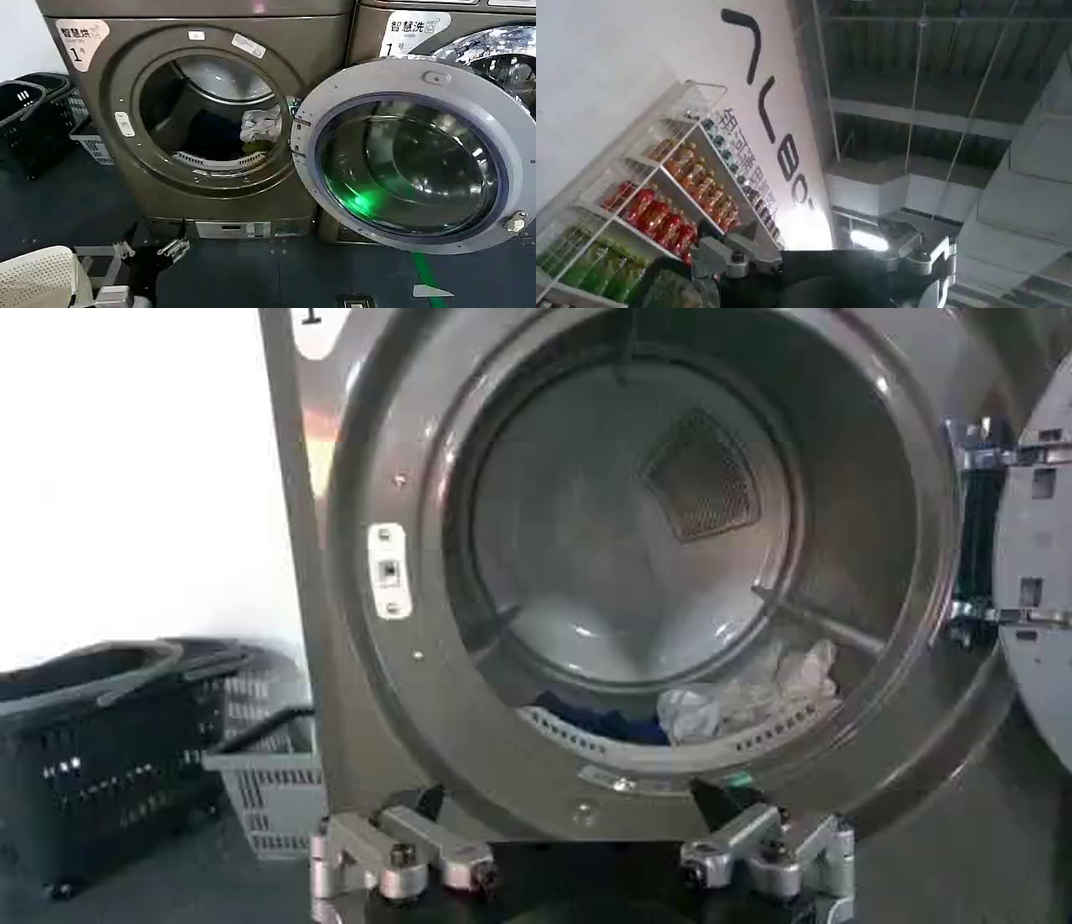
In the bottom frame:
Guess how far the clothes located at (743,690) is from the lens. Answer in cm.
6.2 centimetres
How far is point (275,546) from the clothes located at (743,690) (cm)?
8.2 centimetres
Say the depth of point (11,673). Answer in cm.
8.7 centimetres
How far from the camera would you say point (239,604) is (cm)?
10.1 centimetres
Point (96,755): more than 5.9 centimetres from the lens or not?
yep
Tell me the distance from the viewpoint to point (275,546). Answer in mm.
98 millimetres
